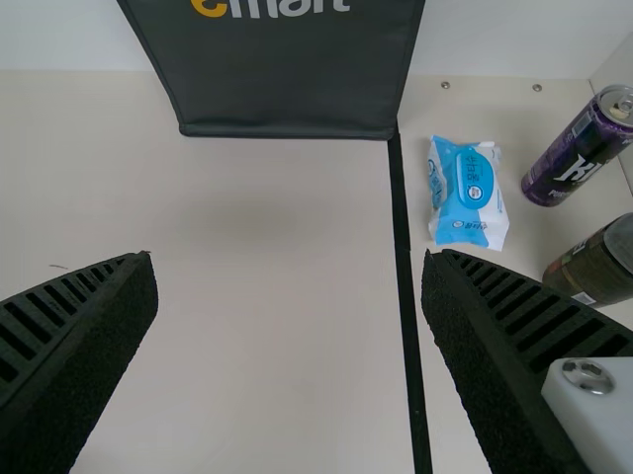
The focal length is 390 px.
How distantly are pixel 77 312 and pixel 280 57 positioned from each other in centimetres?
40.9

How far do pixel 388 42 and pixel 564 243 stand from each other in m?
0.324

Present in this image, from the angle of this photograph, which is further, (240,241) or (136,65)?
(136,65)

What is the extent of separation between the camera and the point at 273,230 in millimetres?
483

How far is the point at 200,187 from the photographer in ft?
1.667

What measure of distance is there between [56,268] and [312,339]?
316 millimetres

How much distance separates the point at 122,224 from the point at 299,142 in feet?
0.834

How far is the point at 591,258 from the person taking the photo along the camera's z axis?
0.367 meters

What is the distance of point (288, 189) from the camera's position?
50.8 cm

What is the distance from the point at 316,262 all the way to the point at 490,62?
0.410 m

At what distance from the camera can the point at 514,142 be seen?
0.546 m

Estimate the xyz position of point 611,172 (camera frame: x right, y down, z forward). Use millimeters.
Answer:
(405, -88, 528)

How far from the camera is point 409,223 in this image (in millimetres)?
490

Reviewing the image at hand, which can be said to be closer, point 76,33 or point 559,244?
point 559,244

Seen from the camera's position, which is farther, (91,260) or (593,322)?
(91,260)

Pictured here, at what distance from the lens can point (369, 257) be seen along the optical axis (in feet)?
1.538

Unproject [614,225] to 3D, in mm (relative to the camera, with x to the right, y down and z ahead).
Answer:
(273, -10, 353)

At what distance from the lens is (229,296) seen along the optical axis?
447mm

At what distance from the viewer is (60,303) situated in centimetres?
8.6

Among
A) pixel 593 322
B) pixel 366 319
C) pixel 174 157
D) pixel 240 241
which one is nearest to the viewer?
pixel 593 322

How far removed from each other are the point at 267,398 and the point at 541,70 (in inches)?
24.05

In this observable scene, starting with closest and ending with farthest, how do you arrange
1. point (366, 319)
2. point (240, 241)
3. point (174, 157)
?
point (366, 319) < point (240, 241) < point (174, 157)

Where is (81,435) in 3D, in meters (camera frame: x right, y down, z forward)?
(-0.047, 0.039, 0.076)
